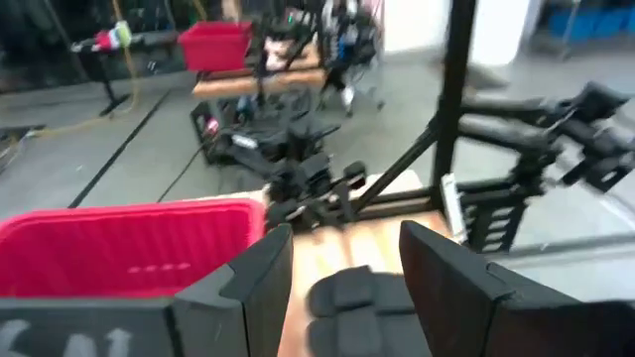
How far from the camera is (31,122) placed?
3212mm

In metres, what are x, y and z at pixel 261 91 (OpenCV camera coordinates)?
(-0.305, -0.470, 1.667)

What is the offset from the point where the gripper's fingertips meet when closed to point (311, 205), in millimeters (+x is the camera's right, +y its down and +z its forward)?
(-27, 26, 501)

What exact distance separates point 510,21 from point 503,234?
3924 mm

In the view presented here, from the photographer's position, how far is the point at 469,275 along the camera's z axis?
68 millimetres

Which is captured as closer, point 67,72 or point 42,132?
point 42,132

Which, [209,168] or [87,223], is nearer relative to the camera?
[87,223]

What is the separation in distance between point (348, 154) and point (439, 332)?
2.41 metres

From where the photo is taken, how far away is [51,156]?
2.69m

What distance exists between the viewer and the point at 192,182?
227.2cm

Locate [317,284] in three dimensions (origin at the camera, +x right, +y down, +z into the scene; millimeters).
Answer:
(-6, 204, 642)

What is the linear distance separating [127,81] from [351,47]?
2.99 meters

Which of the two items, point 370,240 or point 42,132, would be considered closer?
point 370,240

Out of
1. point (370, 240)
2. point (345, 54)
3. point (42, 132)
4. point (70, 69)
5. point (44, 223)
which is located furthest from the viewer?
point (70, 69)

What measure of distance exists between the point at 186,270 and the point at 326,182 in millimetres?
330

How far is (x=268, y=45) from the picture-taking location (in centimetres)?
185.3

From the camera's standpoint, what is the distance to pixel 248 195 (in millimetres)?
969

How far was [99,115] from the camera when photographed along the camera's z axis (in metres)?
3.31

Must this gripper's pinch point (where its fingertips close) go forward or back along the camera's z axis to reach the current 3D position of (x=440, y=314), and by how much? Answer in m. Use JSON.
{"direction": "back", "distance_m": 0.031}

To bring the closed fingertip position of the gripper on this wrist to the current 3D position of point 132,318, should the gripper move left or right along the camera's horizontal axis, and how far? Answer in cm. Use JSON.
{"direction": "left", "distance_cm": 3.0}

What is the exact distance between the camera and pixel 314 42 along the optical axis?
6.552 feet

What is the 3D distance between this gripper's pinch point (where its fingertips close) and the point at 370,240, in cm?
67.6

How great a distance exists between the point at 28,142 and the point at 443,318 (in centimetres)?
398.5

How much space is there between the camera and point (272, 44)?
1886mm

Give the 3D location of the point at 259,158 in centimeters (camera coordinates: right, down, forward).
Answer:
(-14.7, -5.8, 77.8)

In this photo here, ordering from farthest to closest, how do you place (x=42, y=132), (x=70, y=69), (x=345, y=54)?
(x=70, y=69) > (x=42, y=132) > (x=345, y=54)

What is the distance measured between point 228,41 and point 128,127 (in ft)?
6.39
